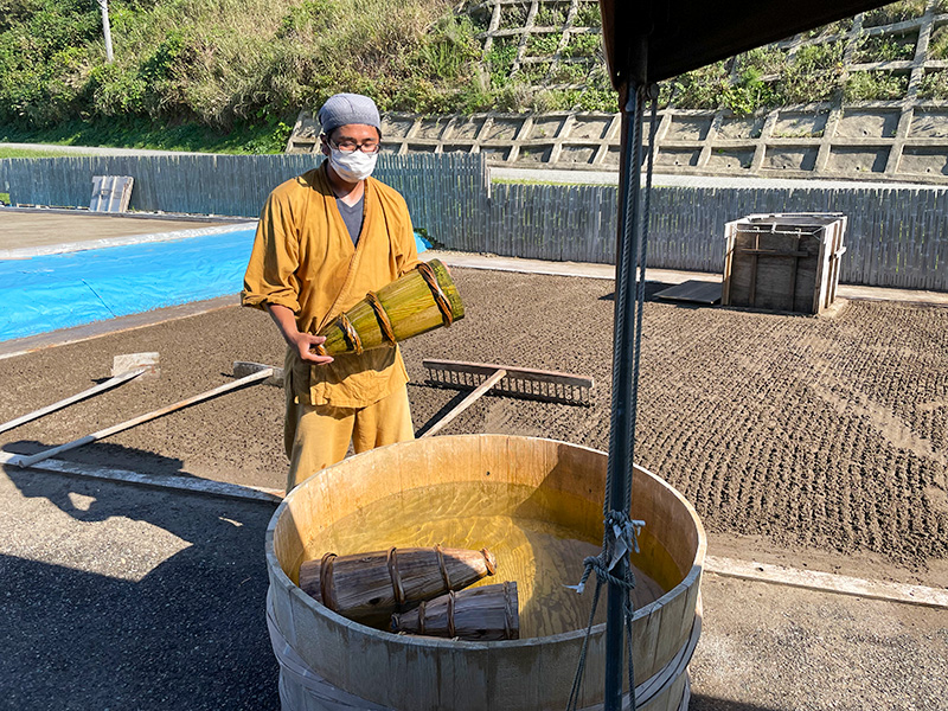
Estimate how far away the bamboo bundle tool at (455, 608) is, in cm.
214.8
